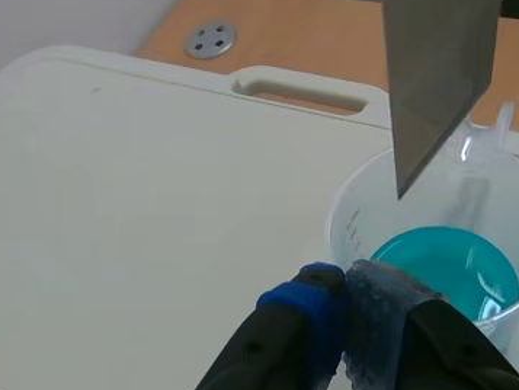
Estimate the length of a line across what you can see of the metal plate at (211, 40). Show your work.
True span: about 7.9 cm
Edge pixels: (186, 52), (234, 28)
Apparent span = sqrt((234 - 186)^2 + (52 - 28)^2) = 54 px
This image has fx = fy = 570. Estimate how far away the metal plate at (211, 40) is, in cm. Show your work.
Depth = focal length * true span / apparent span = 570 * 7.9 / 54 = 83.4 cm
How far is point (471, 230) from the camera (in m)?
0.292
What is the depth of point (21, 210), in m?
0.401
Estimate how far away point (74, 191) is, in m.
0.400
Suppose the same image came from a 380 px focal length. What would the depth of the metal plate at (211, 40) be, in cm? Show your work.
Depth = focal length * true span / apparent span = 380 * 7.9 / 54 = 55.6 cm
